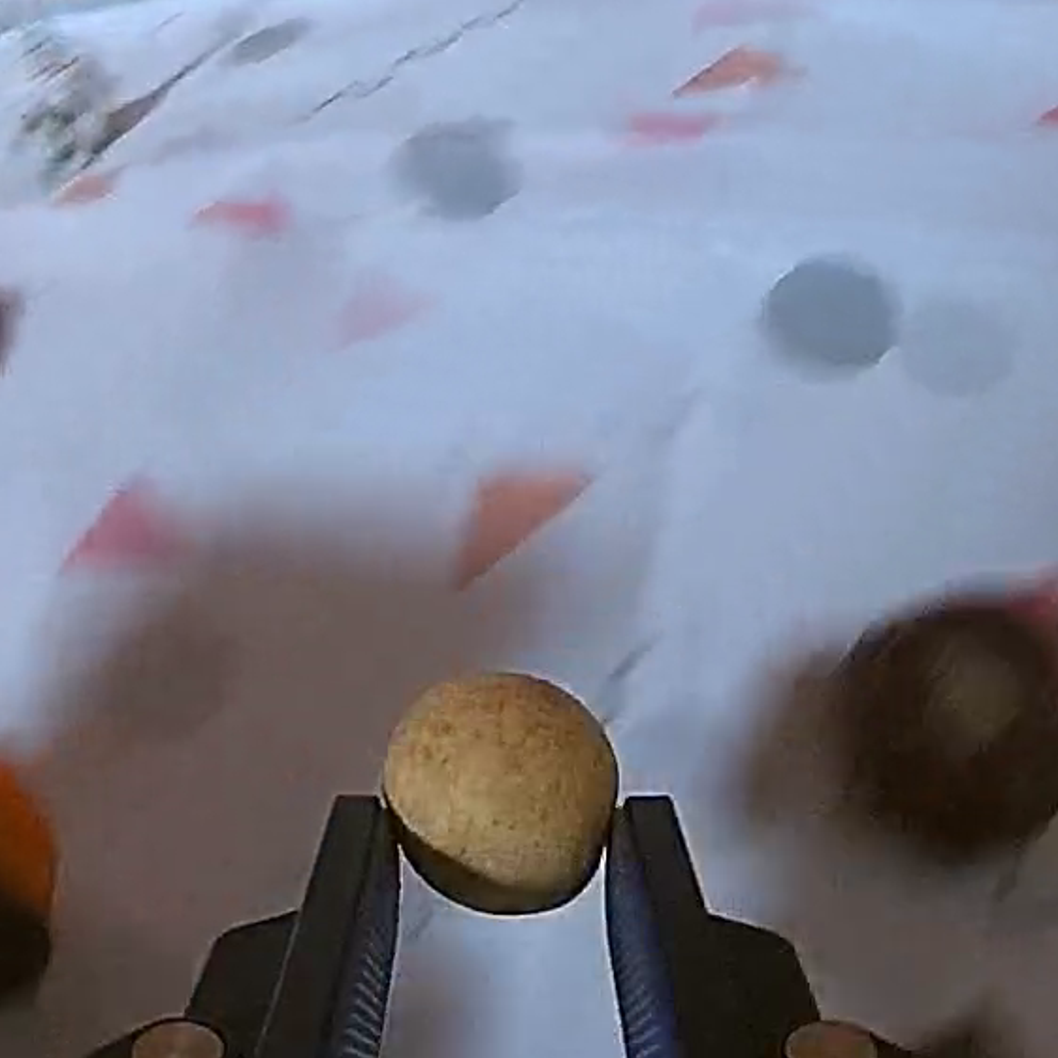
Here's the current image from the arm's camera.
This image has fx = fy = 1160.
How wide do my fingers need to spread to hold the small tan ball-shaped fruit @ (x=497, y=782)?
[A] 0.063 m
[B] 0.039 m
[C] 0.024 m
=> [C] 0.024 m
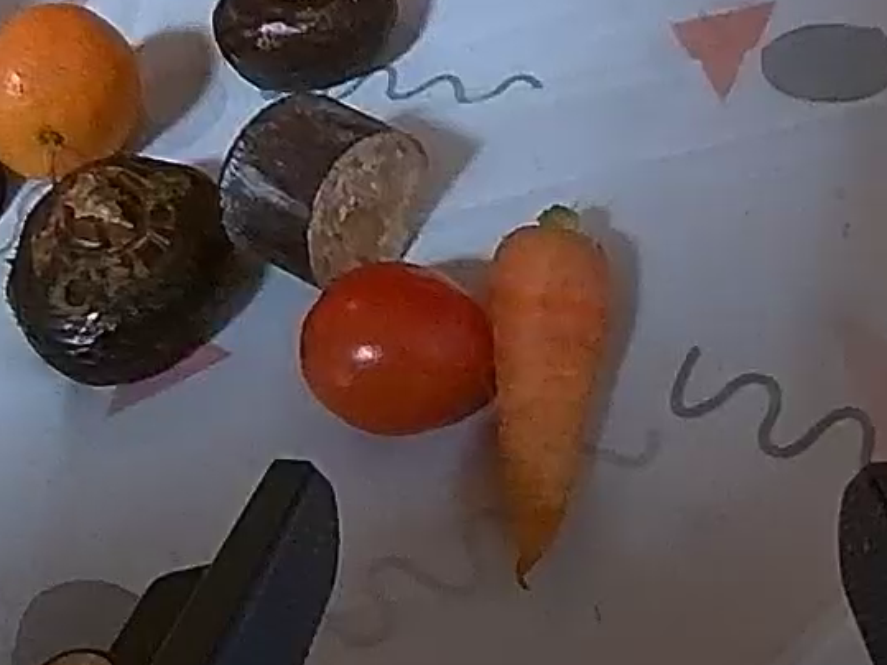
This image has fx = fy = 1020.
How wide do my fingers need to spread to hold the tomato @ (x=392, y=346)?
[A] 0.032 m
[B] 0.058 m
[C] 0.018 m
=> [A] 0.032 m
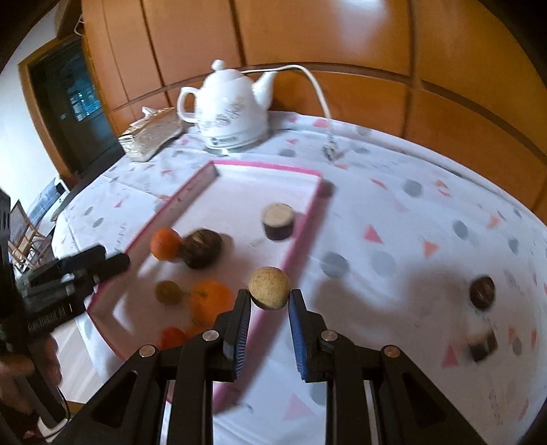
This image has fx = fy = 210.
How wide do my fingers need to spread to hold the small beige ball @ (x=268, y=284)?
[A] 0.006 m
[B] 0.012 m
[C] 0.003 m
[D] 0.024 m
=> [D] 0.024 m
